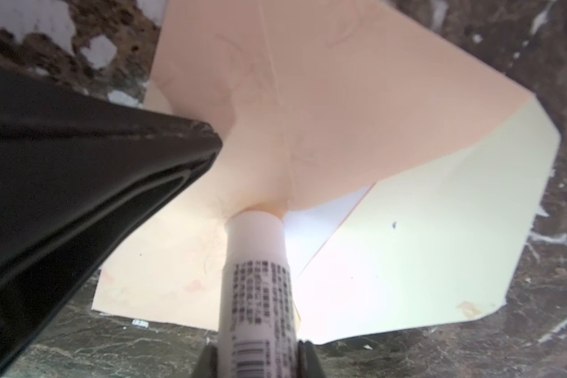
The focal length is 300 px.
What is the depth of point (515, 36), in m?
0.089
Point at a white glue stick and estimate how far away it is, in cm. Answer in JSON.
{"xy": [257, 361], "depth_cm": 8.0}
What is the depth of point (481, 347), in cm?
20.3
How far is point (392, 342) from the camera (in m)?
0.191
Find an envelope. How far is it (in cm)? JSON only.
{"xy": [384, 140], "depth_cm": 10.5}
